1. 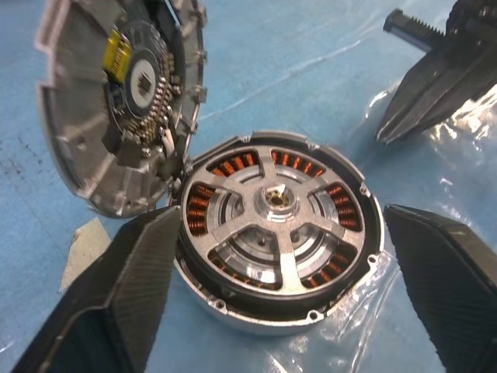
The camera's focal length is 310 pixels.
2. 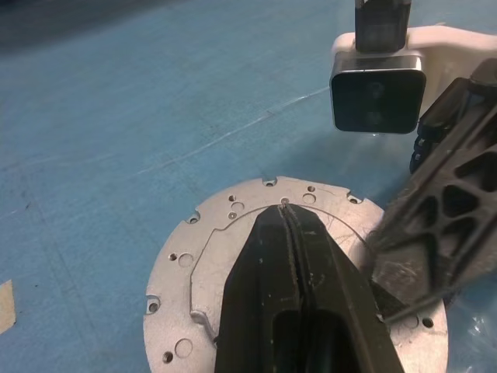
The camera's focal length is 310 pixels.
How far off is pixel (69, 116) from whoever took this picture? 23.1 cm.
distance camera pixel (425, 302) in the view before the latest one 7.9 cm.
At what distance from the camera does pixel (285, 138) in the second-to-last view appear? 15.7 cm.
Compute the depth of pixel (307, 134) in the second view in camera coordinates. 19.5 cm.
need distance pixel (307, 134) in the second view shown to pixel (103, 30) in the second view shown 27.6 cm.
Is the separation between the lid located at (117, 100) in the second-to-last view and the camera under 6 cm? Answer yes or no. No.
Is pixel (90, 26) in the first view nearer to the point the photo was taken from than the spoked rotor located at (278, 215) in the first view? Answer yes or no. Yes.
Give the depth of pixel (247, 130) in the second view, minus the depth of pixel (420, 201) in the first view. 2.8 cm.
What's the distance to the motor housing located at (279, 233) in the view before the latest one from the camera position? 12.6 cm.
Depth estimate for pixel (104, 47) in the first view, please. 7.8 cm.
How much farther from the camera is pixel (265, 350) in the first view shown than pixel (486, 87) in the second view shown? 3.3 cm.
